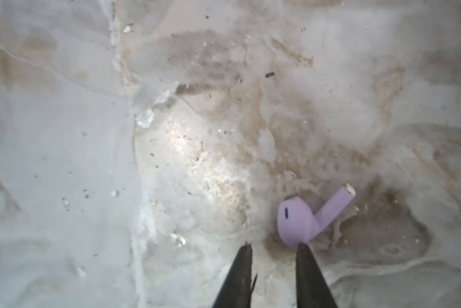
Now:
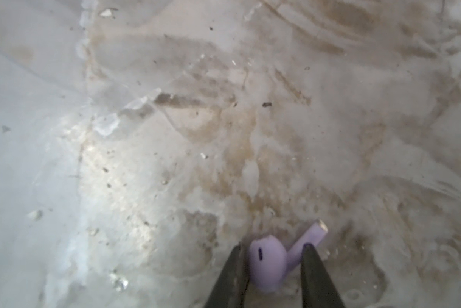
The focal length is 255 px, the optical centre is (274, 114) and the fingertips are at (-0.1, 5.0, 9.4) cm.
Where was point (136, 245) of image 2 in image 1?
[185, 211]
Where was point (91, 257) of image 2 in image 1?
[156, 222]
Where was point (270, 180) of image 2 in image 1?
[286, 146]
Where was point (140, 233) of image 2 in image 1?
[187, 202]
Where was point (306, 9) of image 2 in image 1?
out of view
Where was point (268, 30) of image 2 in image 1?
[258, 3]
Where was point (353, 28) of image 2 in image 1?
out of view
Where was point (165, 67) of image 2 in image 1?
[177, 62]
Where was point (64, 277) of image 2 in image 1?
[142, 237]
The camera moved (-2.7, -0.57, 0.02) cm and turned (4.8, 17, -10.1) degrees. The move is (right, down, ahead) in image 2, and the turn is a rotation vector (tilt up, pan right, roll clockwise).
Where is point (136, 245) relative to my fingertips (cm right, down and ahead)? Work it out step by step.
Match in image 1: (185, 211)
Lens distortion: small
Corrected for the turn = (185, 211) rotated by (-4.8, -17, 10.1) degrees = (58, 228)
Parallax in x = 58 - 136 = -78 px
Pixels from centre = 58 - 274 = -216 px
Depth = (focal length * move right - pixels from centre * move ahead) / parallax = (255 * (-2.7) - (-216) * 0.02) / (-78) = (-688.5 - (-4.32)) / (-78) = -684.18 / (-78) = 8.8 cm
Right of the camera ≈ -4.7 cm
Down from the camera ≈ 4.2 cm
From the fingertips = (right, down, depth) - fingertips = (-4.7, 4.2, 8.8) - (-0.1, 5.0, 9.4) = (-4.6, -0.8, -0.6) cm
Would closing now pinch that exact spot? maybe
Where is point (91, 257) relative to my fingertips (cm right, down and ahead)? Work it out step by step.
Match in image 1: (156, 222)
Lens distortion: small
Corrected for the turn = (156, 222) rotated by (-4.8, -17, 10.1) degrees = (11, 241)
Parallax in x = 11 - 91 = -80 px
Pixels from centre = 11 - 274 = -263 px
Depth = (focal length * move right - pixels from centre * move ahead) / parallax = (255 * (-2.7) - (-263) * 0.02) / (-80) = (-688.5 - (-5.26)) / (-80) = -683.24 / (-80) = 8.5 cm
Right of the camera ≈ -6.1 cm
Down from the camera ≈ 4.5 cm
From the fingertips = (right, down, depth) - fingertips = (-6.1, 4.5, 8.5) - (-0.1, 5.0, 9.4) = (-6.0, -0.5, -0.9) cm
Would closing now pinch that exact spot? no
